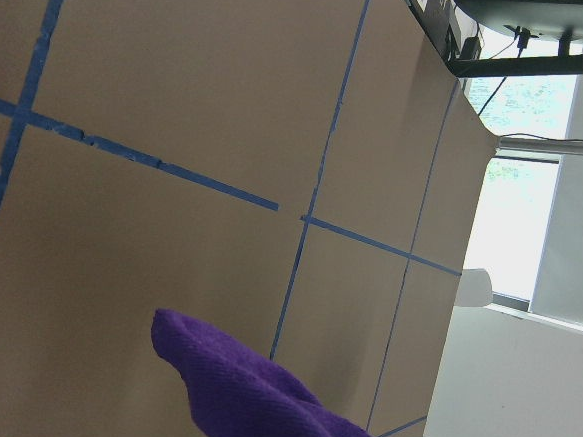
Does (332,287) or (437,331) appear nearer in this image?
(332,287)

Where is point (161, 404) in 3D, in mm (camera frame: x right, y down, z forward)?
(-139, 199, 501)

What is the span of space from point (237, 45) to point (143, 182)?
183 mm

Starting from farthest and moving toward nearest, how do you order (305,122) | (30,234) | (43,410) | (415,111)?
(415,111) → (305,122) → (43,410) → (30,234)

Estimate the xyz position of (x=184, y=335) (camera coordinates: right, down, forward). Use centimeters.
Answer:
(-4.7, 5.2, 20.7)

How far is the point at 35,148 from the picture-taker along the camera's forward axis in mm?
353

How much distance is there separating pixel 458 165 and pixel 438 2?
0.376 meters

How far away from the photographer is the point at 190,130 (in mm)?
467

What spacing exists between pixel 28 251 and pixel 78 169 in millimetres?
75

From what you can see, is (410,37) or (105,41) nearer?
(105,41)

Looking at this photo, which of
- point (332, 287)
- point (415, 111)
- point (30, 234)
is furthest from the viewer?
point (415, 111)

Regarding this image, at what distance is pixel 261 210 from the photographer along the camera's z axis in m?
0.576

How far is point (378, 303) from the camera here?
903 millimetres

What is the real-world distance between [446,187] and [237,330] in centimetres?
70.6

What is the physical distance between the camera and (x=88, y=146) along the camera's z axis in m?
0.386

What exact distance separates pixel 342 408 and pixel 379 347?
0.151m

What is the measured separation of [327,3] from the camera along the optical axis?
607 mm

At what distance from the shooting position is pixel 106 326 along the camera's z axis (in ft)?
1.411

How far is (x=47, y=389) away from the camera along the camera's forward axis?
0.395 meters

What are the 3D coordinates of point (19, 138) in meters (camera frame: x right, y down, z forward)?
(-0.201, -0.059, 0.343)

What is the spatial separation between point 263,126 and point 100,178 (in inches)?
8.41

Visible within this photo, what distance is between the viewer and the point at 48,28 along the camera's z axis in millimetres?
345

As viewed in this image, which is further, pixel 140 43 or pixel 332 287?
pixel 332 287
